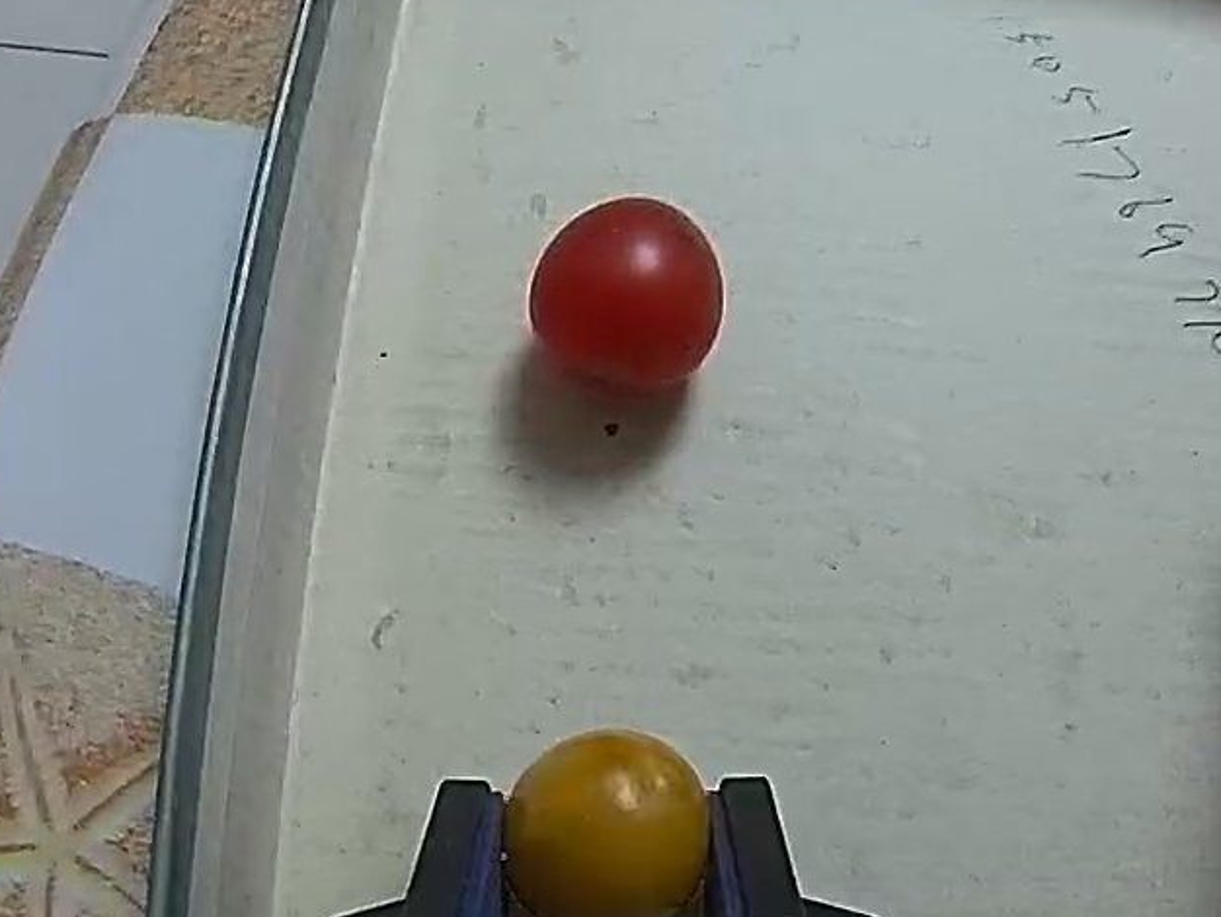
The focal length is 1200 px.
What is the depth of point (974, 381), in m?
0.151
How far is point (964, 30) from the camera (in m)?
0.170
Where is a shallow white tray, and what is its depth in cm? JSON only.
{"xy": [1208, 718], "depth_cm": 13.8}
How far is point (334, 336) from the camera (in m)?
0.151
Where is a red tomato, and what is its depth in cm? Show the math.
Position in the image: (623, 287)
Opposite edges: (529, 293), (722, 293)
Span in the image = 722 - 529 = 193 px
Actual span ~ 2.2 cm
Depth = focal length * actual span / span in the image = 1200 * 2.2 / 193 = 13.7 cm
